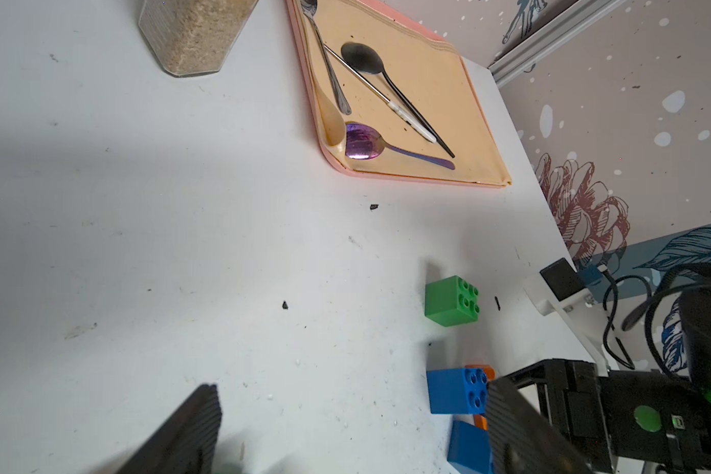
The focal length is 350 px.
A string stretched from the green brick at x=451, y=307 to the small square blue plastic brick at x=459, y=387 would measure 6.1 cm.
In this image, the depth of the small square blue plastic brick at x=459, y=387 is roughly 28.7 cm.
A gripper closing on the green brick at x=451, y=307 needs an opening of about 4.9 cm.
